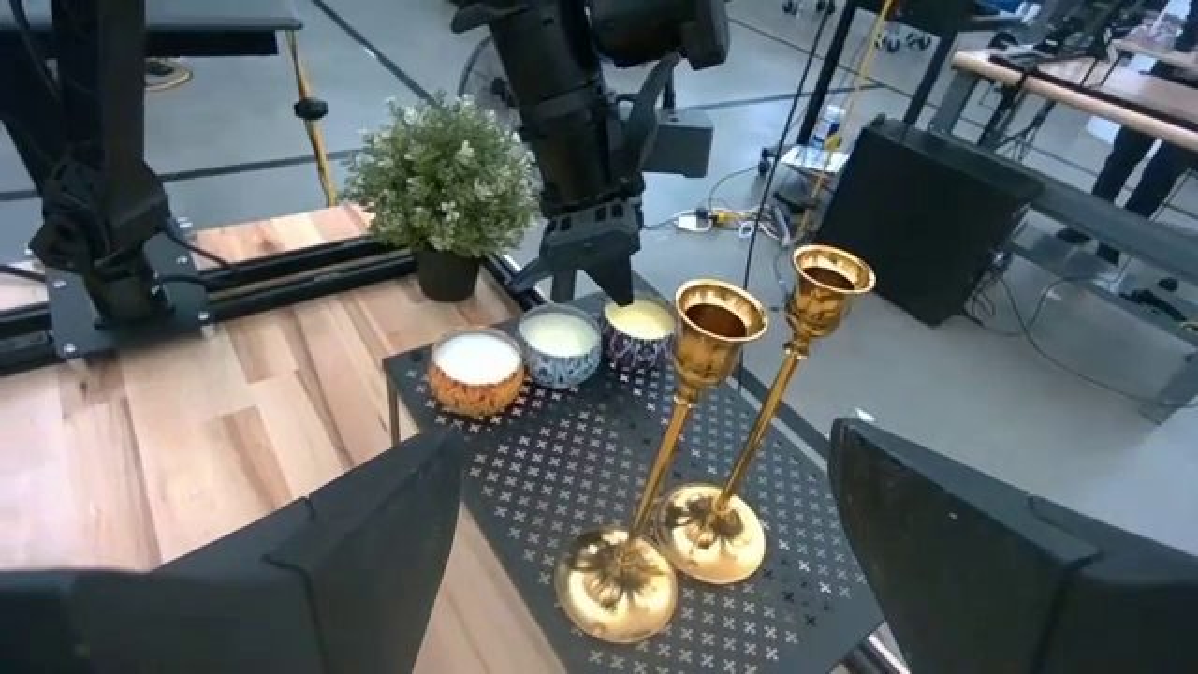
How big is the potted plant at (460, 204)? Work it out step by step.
Actual size ~ 16.4 cm
Edges: (379, 129), (507, 248)
Size in pixels = sqrt((507 - 379)**2 + (248 - 129)**2) = 175 px
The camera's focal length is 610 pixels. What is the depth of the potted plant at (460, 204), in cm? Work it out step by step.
Depth = focal length * actual size / size in pixels = 610 * 16.4 / 175 = 57.2 cm
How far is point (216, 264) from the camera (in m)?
0.687
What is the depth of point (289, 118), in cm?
286.4
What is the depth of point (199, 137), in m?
2.603
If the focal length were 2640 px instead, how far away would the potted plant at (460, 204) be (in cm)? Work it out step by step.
Depth = focal length * actual size / size in pixels = 2640 * 16.4 / 175 = 247.4 cm
